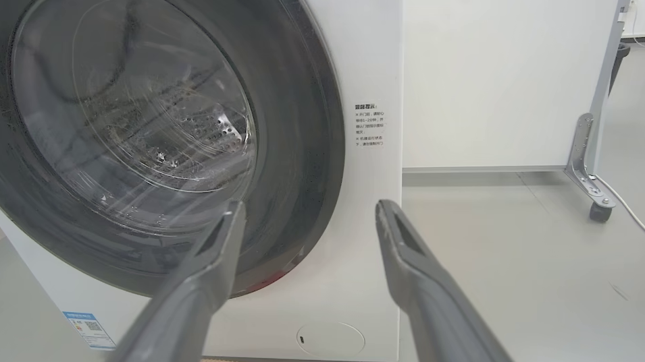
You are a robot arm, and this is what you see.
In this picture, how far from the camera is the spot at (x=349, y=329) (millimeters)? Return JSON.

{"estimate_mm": 549}

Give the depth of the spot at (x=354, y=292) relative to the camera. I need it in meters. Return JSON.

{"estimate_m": 0.501}

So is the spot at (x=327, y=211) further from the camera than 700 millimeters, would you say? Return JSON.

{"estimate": false}

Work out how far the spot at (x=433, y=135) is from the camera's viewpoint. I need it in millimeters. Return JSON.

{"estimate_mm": 1046}

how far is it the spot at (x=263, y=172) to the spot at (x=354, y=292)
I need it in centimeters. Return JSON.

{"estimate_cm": 24.6}

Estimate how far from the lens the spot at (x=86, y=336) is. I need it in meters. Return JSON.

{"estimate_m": 0.638}

